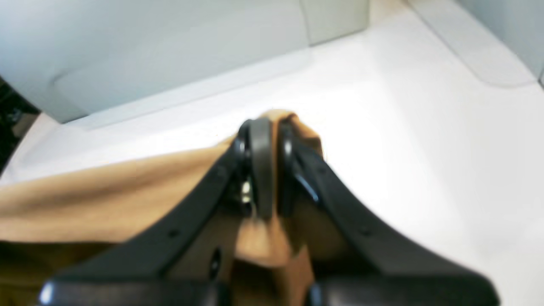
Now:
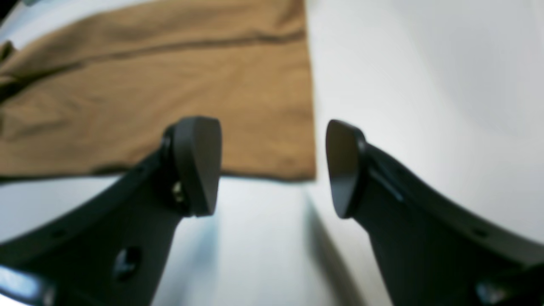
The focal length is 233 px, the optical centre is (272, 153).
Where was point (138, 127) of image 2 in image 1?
out of view
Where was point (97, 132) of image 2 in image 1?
out of view
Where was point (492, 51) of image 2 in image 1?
out of view
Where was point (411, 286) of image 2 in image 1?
on the gripper
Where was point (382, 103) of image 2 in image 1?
out of view
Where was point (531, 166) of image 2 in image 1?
out of view
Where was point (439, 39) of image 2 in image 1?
out of view
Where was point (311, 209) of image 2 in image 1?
out of view
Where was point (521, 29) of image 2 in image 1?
out of view
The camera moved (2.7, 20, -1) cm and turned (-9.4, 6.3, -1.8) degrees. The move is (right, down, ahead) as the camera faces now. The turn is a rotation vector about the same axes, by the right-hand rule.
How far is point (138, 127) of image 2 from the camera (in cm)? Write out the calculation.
In image 1: out of view, so can't triangulate
Estimated depth ~ 20.1 cm
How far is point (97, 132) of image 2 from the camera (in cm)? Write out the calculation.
In image 1: out of view, so can't triangulate
Estimated depth ~ 20.8 cm
